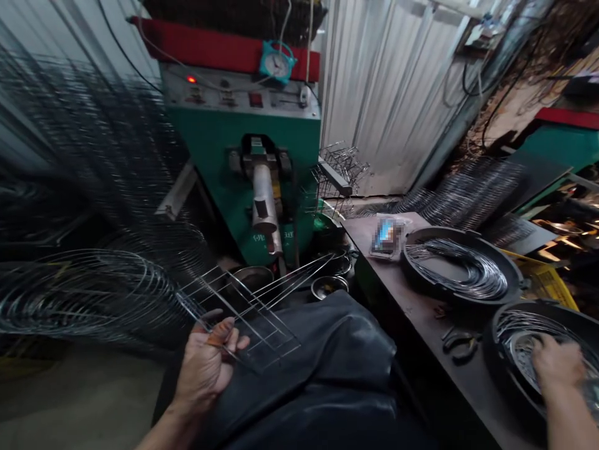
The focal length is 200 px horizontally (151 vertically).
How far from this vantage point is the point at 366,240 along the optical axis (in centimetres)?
75.8

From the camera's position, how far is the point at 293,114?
0.539 m

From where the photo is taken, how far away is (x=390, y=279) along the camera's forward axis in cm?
59.6

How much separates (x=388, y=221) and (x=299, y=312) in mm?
458

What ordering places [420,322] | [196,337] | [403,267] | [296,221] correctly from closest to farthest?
[196,337]
[420,322]
[403,267]
[296,221]

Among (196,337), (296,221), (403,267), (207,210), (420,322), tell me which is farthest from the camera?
(207,210)

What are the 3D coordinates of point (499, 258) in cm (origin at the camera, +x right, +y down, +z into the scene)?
(72.4, 16.2, 57.3)

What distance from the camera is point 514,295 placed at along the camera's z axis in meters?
0.438

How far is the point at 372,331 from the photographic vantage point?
0.427 m

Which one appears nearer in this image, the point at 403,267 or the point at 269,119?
the point at 269,119

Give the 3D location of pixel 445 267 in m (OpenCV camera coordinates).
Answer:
(0.553, 0.219, 0.646)

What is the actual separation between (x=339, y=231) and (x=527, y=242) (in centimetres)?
142.0

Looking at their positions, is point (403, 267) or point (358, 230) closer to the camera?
point (403, 267)

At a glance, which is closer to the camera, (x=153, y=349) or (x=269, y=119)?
(x=269, y=119)

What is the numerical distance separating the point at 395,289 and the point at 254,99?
0.793 m

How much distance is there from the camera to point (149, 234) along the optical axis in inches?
37.66

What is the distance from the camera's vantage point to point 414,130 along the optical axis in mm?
1202

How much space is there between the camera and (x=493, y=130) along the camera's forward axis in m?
1.382

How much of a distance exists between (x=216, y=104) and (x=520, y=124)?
102.06 inches

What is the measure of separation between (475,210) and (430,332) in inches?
41.94

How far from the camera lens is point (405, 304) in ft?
1.724

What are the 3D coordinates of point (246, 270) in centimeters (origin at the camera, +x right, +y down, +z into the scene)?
(-26.3, 32.1, 112.9)

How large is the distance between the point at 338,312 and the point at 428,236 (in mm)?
541
